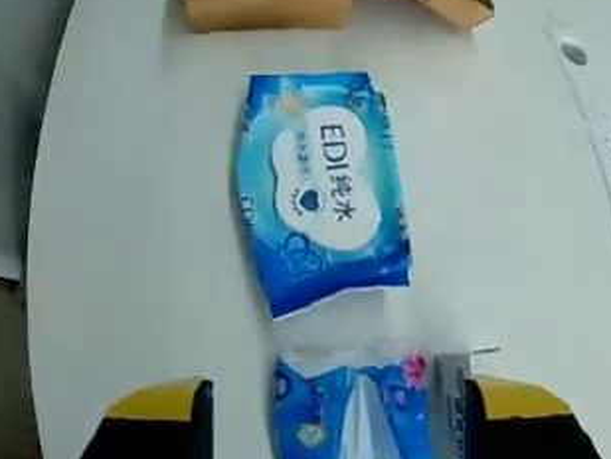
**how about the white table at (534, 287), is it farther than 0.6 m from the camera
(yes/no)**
No.

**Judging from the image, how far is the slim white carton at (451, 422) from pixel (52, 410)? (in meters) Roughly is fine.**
Approx. 0.31 m.

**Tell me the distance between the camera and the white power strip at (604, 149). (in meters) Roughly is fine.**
Approx. 0.37 m.

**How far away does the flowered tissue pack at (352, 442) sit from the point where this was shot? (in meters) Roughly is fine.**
Approx. 0.24 m.

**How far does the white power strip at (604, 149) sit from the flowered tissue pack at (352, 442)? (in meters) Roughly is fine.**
Approx. 0.40 m.

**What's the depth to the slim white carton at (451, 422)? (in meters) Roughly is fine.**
Approx. 0.25 m.

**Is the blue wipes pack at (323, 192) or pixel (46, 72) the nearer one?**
The blue wipes pack at (323, 192).

